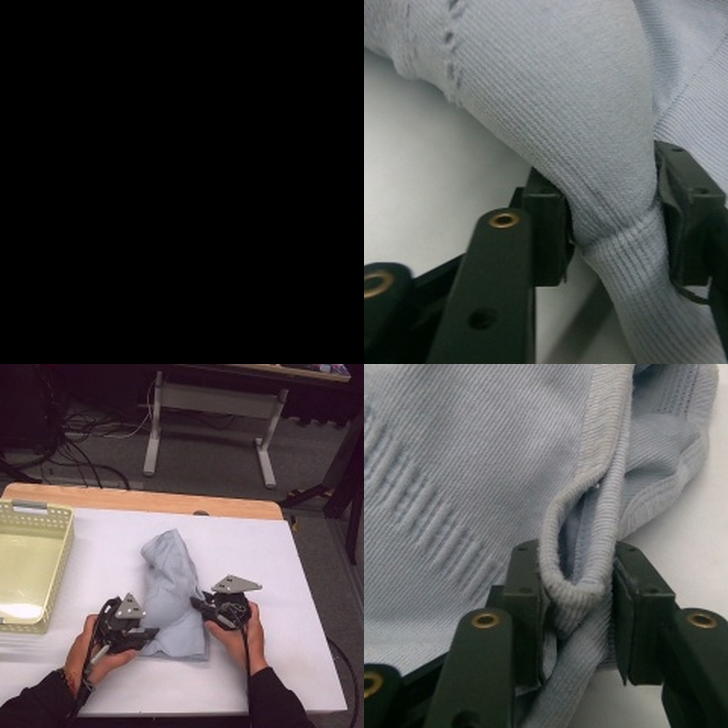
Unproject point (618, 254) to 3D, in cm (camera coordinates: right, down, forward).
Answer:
(1.9, 1.9, 8.4)

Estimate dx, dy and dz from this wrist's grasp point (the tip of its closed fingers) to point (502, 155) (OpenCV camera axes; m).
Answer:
(-0.034, -0.006, 0.023)

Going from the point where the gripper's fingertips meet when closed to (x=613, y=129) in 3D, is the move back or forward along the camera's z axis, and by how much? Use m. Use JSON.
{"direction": "back", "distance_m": 0.025}

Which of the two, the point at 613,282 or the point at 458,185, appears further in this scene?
the point at 458,185

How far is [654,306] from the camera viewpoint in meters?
0.082

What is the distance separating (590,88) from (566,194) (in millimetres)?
27

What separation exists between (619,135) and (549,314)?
0.194 feet

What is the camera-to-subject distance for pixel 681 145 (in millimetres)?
114

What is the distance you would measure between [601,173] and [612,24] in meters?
0.039

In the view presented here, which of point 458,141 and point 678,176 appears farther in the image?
point 458,141

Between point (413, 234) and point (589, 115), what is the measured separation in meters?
0.073

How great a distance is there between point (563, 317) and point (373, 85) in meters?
0.120

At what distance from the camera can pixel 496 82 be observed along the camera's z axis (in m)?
0.082

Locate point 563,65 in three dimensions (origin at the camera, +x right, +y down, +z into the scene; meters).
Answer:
(0.004, -0.028, 0.079)

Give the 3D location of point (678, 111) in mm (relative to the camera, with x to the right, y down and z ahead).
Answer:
(50, -27, 119)

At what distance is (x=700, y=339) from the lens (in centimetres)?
8.1

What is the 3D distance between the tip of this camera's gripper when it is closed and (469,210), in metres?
0.048

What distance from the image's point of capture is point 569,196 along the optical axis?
0.272 ft

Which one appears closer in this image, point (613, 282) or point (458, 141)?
point (613, 282)

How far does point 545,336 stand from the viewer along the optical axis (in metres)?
0.099

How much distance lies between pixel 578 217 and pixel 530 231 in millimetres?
18

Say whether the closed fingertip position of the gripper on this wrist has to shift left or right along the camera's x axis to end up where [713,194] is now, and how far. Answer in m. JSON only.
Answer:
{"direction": "right", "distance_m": 0.021}

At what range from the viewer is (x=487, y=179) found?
0.124 m

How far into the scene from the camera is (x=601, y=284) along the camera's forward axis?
106 mm

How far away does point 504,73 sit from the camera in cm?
8.1
